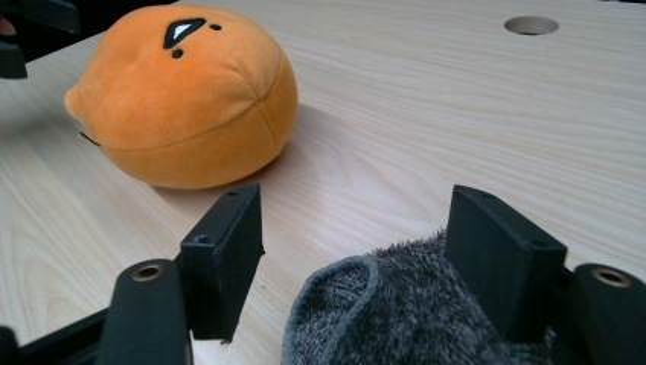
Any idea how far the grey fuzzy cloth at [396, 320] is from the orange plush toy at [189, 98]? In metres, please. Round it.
Approx. 0.14 m
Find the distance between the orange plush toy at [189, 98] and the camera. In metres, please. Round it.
Approx. 0.17 m
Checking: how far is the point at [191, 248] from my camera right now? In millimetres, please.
Approx. 67 mm
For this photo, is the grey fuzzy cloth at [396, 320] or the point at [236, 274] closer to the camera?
The point at [236, 274]
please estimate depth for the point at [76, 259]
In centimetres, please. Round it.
Approx. 21 cm
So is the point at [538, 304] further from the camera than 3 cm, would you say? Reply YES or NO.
YES
